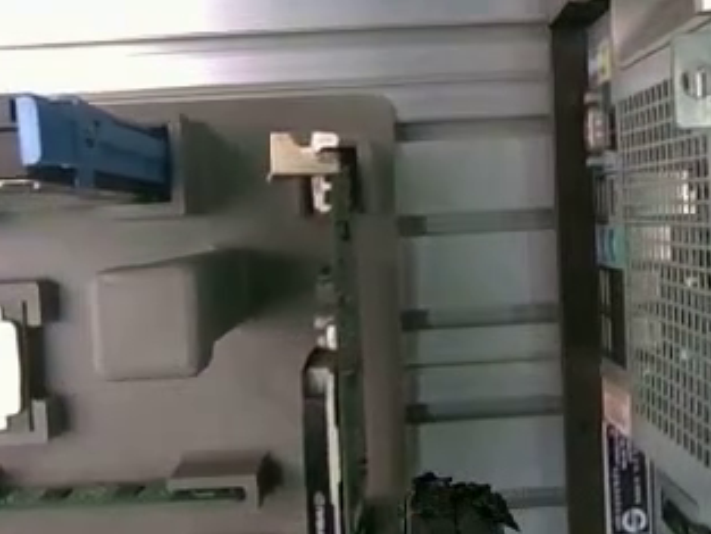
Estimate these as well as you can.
What depth does the camera see the holder at <144, 312> at (inches)? Round it. Reply in plain English.

Roughly 9 inches.

I'd like to know which is nearer the camera: the gpu at <325, 394> or the spot at <382, 382>. Reply in plain English.

Looks like the gpu at <325, 394>.

Estimate the real-world distance between the gpu at <325, 394> and the holder at <144, 312>. In inches, please. Round it. Reply in plain English.

Roughly 3 inches.

What's the as-the-crow-flies distance from the spot at <226, 316> to the spot at <482, 296> (inches)? Round it. Reply in plain English.

It's about 5 inches.

How far is the spot at <482, 296> from me, looking through this camera (inches)? Round it. Reply in plain English.

It's roughly 15 inches from the lens.

Quick one: the spot at <428, 251> nearer the lens than the spot at <144, 321>?

no

So how far away from us is the spot at <630, 130> in this picture (inches)? Round it. Reply in plain English.

I'd estimate 12 inches.

Which one is closer up, the spot at <482, 201> or the spot at <226, 316>? Reply in plain English.

Should be the spot at <226, 316>.

